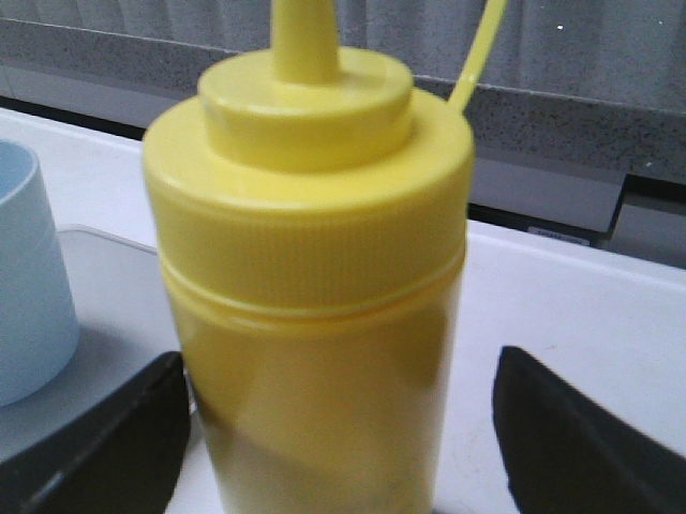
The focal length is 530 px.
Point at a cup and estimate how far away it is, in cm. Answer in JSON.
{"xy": [27, 311], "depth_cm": 18.5}
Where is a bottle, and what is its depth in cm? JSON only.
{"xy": [312, 246], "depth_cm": 7.8}
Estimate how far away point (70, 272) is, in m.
0.274
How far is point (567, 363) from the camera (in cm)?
26.5
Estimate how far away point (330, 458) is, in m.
0.107
